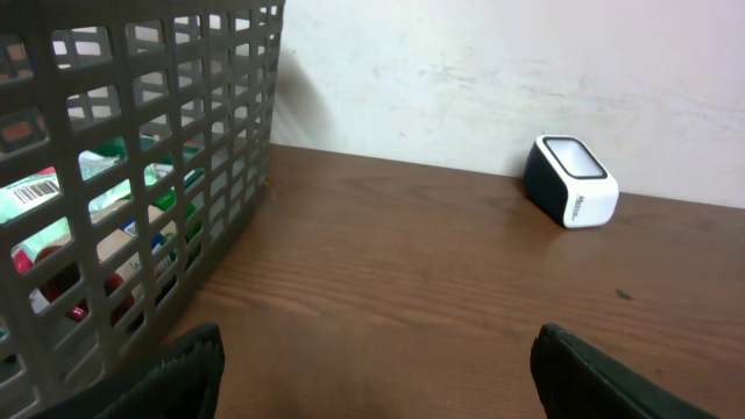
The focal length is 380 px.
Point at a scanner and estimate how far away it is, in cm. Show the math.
Position in the image: (569, 182)
Opposite edges: (532, 147), (607, 222)
Size in the image = √((607 − 532)² + (222 − 147)²) = 106 px
True size ≈ 14.0 cm
Depth = focal length × true size / size in the image = 380 × 14.0 / 106 = 50.2 cm
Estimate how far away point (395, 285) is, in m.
0.361
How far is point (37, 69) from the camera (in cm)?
12.4
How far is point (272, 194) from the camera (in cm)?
47.6
